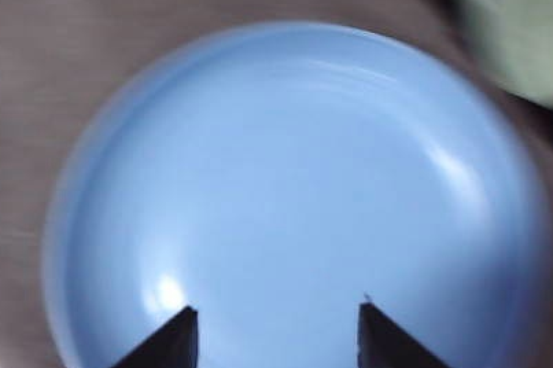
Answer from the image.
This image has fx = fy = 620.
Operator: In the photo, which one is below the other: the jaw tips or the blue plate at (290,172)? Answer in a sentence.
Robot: In the photo, the jaw tips are below the blue plate at (290,172).
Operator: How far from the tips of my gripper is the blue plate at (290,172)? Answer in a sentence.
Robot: The gap between the jaw tips and the blue plate is about 16.2 centimetres.
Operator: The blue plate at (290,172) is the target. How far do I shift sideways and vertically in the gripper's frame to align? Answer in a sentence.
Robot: In gripper coordinates, pointing the fingers straight at the blue plate at (290,172) calls for a shift of 0.6 centimetres to the right and 2.7 centimetres down.
